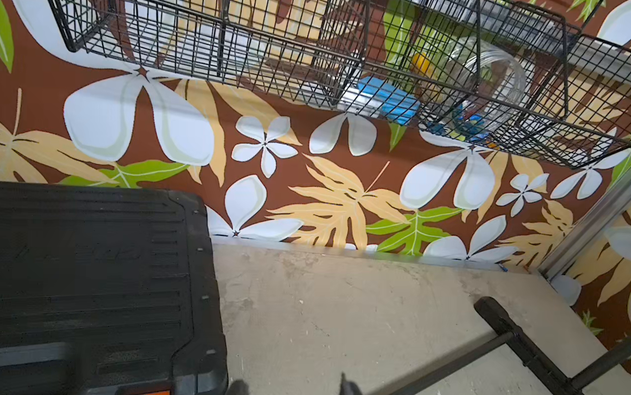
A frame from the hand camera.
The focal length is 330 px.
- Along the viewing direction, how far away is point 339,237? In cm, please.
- Somewhere near 62.7 cm.
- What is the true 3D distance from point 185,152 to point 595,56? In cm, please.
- They're about 59.0 cm apart.
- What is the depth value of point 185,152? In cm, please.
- Around 46.5 cm.
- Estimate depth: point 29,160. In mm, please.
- Maybe 422 mm.
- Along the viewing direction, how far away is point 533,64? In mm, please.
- Point 533,64 sits about 489 mm away.
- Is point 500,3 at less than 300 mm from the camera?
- no
